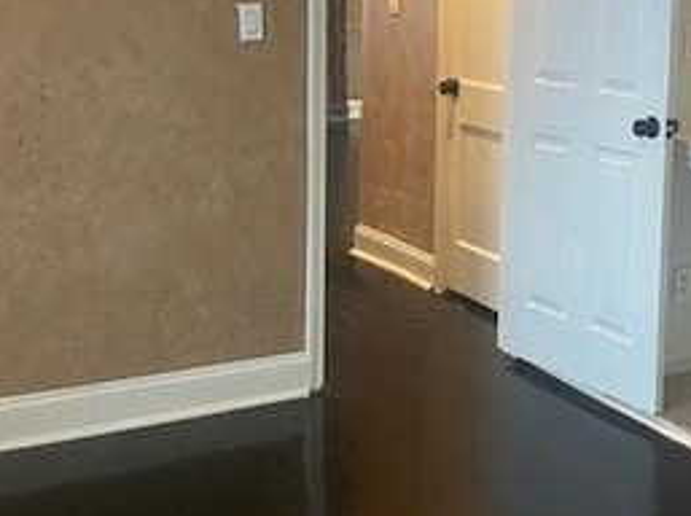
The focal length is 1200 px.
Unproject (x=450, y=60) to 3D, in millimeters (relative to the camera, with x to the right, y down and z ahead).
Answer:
(456, -859, 5161)

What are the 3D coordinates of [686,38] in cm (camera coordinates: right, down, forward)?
(116, -74, 396)

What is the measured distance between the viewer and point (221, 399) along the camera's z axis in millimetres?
4097

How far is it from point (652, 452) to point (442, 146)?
198cm

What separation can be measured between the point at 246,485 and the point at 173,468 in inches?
9.8

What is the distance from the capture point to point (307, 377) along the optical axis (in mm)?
4199

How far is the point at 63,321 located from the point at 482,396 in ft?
4.59

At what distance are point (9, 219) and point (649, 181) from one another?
1.97 meters

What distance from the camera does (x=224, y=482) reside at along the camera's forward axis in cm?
357

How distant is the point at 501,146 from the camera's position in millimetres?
4908

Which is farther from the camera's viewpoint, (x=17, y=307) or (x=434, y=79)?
(x=434, y=79)

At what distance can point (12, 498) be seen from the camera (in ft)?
11.5

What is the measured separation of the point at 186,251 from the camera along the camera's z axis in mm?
3959

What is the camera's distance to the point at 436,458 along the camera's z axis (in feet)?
12.1

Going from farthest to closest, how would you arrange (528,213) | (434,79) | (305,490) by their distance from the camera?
1. (434,79)
2. (528,213)
3. (305,490)

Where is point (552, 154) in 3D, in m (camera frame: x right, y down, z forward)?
(0.73, -0.36, 4.17)

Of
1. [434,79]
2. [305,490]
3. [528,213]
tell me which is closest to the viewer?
[305,490]

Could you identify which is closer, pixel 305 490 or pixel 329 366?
pixel 305 490

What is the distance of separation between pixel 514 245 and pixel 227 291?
1.07 metres

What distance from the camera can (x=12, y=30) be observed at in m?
3.56

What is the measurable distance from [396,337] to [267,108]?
124cm

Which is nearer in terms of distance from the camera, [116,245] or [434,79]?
[116,245]

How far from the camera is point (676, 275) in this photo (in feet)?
13.8
